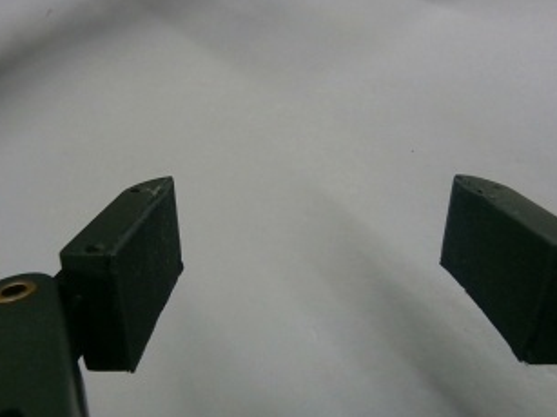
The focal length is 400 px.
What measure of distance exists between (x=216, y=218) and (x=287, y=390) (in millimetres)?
83

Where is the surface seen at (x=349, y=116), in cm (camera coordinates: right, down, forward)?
(3.5, -4.5, 19.4)

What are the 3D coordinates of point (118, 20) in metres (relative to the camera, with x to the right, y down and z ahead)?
(-0.132, -0.156, 0.327)

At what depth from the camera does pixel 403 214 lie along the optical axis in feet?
0.516

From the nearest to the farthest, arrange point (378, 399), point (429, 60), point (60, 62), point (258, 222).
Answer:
point (378, 399) < point (258, 222) < point (429, 60) < point (60, 62)

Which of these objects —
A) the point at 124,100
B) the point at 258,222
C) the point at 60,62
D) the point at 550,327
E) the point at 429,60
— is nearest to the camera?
the point at 550,327

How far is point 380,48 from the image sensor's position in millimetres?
214

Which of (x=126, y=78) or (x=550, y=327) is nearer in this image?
(x=550, y=327)

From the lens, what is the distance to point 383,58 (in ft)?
0.683

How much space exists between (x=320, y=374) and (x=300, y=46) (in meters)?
0.184

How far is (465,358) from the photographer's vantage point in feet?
0.406

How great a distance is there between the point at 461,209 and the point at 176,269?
0.073 meters

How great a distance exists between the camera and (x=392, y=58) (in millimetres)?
206

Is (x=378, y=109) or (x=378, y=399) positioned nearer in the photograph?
(x=378, y=399)

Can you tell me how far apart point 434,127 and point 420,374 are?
0.105 meters

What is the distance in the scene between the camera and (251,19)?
26.7cm

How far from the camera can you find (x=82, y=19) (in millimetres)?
350

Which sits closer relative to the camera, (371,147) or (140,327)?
(140,327)

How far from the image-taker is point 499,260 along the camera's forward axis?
82 millimetres

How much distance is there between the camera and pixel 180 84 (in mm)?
252

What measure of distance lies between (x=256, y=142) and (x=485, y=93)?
4.32 inches

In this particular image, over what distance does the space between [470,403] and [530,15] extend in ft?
0.609

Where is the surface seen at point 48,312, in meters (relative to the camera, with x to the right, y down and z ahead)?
(-0.037, 0.017, 0.064)
